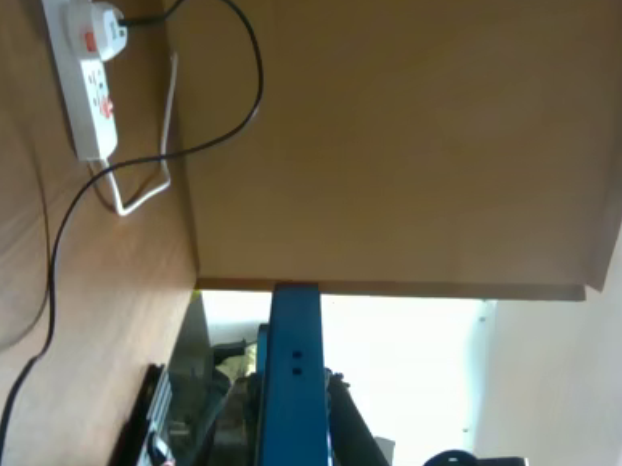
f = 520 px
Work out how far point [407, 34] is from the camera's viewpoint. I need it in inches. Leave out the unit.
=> 33.1
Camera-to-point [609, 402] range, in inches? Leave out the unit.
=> 128.9
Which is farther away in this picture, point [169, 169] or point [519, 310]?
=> point [519, 310]
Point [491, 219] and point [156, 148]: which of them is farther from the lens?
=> point [491, 219]
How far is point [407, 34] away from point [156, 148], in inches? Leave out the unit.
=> 17.3
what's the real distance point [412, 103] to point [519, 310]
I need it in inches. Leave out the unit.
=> 97.5
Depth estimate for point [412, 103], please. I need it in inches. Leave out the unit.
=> 35.1
